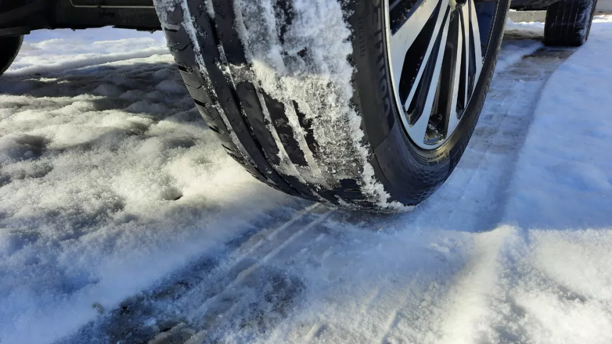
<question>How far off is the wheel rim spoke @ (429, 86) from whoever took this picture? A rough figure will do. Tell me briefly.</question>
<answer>In this image, the depth of the wheel rim spoke @ (429, 86) is roughly 671 millimeters.</answer>
